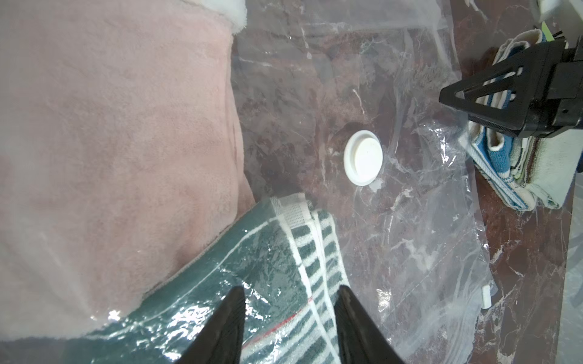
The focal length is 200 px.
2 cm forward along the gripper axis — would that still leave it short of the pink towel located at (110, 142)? yes
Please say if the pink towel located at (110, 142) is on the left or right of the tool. My answer: left.
